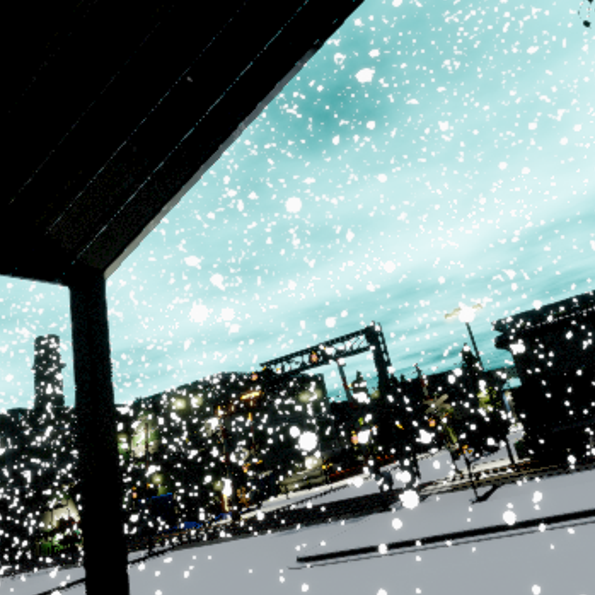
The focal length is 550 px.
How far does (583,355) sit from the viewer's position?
149ft

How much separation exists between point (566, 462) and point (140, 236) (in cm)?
2776

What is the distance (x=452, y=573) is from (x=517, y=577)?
2.01 meters

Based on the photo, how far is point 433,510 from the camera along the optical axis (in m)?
23.2

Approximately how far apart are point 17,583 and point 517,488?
34.2 m

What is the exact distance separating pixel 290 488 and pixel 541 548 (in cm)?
5766

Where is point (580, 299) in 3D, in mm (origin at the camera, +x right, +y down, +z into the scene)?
(23870, -107, 44918)

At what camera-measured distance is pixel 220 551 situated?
1172 inches

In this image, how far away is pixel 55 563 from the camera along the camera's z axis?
45.2 m

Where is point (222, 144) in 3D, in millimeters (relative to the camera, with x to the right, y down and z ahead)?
(-753, -1599, 5476)

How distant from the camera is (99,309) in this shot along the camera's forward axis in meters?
5.85

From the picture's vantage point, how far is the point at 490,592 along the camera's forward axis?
458 inches

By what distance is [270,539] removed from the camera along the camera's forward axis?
97.1ft

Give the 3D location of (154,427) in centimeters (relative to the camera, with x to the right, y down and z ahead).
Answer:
(-1790, 1582, 7246)

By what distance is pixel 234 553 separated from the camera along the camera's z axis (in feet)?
91.1

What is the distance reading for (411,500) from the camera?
562cm
